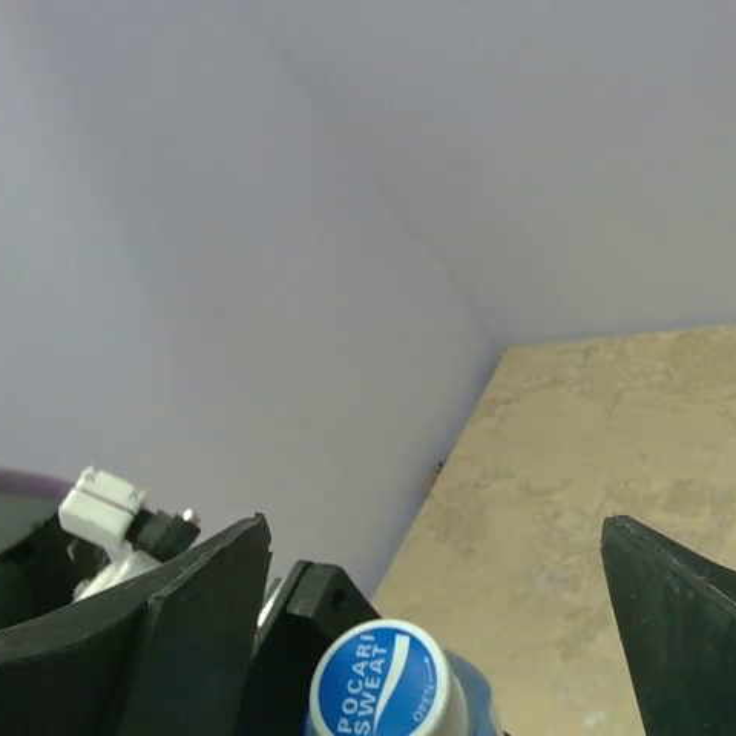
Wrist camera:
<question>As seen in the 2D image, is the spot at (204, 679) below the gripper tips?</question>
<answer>yes</answer>
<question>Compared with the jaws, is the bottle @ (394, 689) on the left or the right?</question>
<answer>left</answer>
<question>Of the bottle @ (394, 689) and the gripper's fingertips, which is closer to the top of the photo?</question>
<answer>the gripper's fingertips</answer>
